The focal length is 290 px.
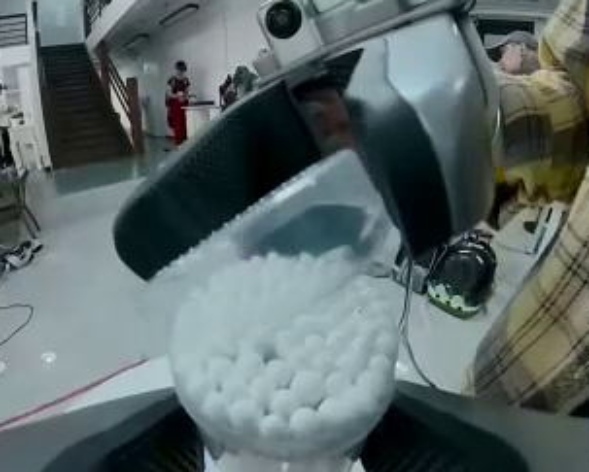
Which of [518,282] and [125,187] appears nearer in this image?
[518,282]

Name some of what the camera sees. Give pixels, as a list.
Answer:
- white swabs (284, 346)

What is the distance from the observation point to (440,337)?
4.556 feet

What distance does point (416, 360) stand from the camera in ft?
4.14

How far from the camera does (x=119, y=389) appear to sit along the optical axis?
0.38 m

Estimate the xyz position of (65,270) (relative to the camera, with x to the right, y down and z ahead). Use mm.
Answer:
(-1652, 247, 1774)

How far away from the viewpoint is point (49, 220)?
2.42 m

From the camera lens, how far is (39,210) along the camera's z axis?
2328 millimetres

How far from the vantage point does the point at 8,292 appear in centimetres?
146.8

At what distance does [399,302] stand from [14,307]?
2.35 meters

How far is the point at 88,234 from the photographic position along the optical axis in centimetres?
231.5

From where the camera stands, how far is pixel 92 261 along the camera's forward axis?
1.92 meters

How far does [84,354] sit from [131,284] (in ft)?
1.99

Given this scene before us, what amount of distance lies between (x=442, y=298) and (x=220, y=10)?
480.1cm

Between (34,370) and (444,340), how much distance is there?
6.596 ft

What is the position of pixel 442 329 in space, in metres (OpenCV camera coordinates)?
(0.787, 0.490, 1.439)
